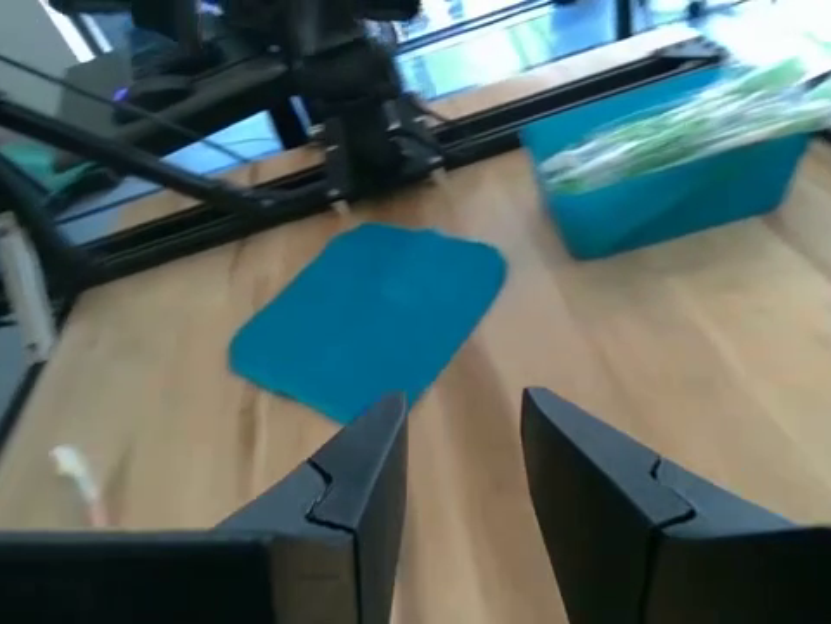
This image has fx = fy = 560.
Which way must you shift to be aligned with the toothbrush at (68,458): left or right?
left
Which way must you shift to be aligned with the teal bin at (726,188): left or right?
right
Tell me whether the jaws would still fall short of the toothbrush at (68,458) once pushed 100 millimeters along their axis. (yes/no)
Yes.
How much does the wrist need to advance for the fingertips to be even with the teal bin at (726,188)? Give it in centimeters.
31.1
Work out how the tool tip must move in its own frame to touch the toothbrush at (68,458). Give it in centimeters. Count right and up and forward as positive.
[-27.7, -19.5, 25.9]
